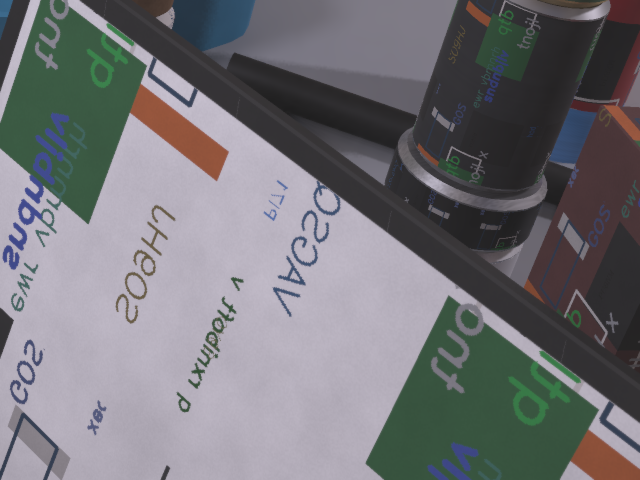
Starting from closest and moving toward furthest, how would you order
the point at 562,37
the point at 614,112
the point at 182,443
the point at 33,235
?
the point at 182,443
the point at 33,235
the point at 614,112
the point at 562,37

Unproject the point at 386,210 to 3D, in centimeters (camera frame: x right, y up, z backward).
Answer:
(2.0, 0.9, -47.1)

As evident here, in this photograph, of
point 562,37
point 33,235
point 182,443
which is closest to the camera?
point 182,443

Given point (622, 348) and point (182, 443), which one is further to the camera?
point (622, 348)

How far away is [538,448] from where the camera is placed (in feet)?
1.46

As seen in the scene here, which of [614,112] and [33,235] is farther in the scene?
[614,112]

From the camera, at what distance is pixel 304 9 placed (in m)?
1.09

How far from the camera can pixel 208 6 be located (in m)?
0.98

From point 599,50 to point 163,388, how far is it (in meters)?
0.51

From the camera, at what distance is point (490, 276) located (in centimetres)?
45.1

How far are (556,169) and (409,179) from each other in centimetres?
16.5

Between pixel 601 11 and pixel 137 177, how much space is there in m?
0.32

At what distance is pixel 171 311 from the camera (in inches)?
20.95

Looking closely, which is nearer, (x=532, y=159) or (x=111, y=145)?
(x=111, y=145)

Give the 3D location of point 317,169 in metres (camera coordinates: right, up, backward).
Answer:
(-0.001, 0.022, -0.486)

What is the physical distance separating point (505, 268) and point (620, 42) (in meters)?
0.21

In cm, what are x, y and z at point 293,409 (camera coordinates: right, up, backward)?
(-0.9, -5.6, -50.2)

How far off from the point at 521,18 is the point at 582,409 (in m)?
0.35

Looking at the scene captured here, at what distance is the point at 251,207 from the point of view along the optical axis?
0.50 m

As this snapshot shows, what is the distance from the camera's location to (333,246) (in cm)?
48.5

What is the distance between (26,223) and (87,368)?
6.0 centimetres

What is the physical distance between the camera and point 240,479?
520 millimetres

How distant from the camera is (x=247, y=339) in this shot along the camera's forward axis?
51.2 cm
